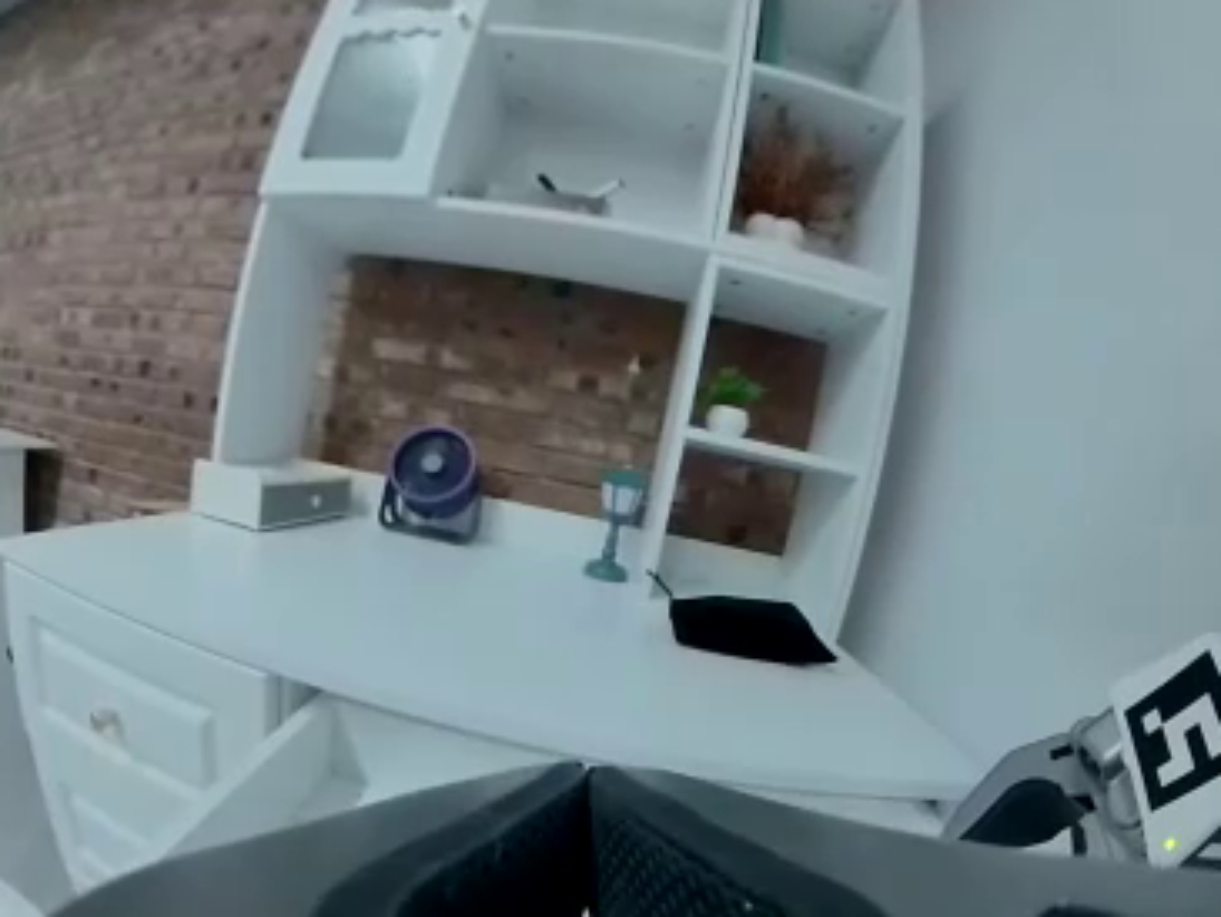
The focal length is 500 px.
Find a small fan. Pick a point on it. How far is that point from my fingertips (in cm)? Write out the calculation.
Where the fingertips would meet: at (614, 752), depth ≈ 11.0 cm
Small fan: at (436, 480), depth ≈ 82.3 cm
Forward = object depth − fingertip depth = 82.3 − 11.0 = 71.3 cm
Right of the fingertips ≈ -24.6 cm
Down from the fingertips ≈ -12.0 cm
Distance = √(forward² + right² + down²) = √(71.3² + (-24.6)² + (-12.0)²) = 76.4 cm
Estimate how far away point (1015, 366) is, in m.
0.592
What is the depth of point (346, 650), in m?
0.399
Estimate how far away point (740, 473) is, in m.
0.977
